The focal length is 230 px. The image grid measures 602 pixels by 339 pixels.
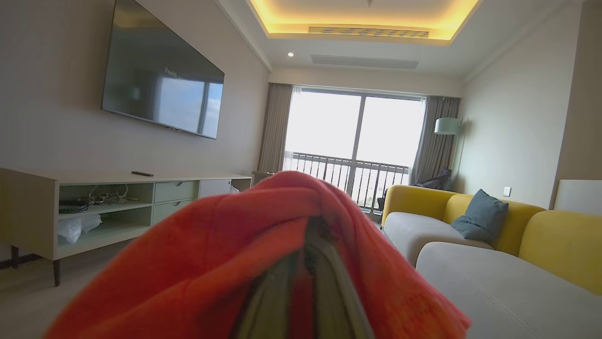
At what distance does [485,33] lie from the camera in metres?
2.19

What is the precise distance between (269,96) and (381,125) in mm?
1715

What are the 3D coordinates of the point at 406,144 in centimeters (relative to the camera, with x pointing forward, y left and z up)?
(332.9, -152.3, 33.4)

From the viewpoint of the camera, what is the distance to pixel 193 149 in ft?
7.04

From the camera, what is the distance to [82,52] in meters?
1.20

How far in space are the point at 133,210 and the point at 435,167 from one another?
129.15 inches

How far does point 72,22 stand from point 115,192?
3.050 ft

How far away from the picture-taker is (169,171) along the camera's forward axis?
1895 mm

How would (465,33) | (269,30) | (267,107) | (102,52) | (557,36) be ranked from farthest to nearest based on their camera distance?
1. (267,107)
2. (269,30)
3. (465,33)
4. (557,36)
5. (102,52)

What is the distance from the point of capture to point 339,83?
340.1 centimetres

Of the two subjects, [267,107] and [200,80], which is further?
[267,107]

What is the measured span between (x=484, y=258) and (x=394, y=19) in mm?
2534

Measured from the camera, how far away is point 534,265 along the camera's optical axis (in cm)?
115.9

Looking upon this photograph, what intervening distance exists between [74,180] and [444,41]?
3298mm

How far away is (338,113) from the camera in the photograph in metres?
3.57

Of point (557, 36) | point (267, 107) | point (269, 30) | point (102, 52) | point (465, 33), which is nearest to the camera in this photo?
point (102, 52)

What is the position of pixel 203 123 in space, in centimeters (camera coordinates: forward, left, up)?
(213.0, 88.9, 40.8)

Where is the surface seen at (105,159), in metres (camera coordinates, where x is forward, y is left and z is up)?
(1.402, 1.200, 0.051)

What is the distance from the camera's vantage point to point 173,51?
1712 millimetres

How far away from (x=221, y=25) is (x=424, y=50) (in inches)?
90.14

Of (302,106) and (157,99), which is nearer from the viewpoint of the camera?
(157,99)

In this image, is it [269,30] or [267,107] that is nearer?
[269,30]

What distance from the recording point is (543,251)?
1.14 meters
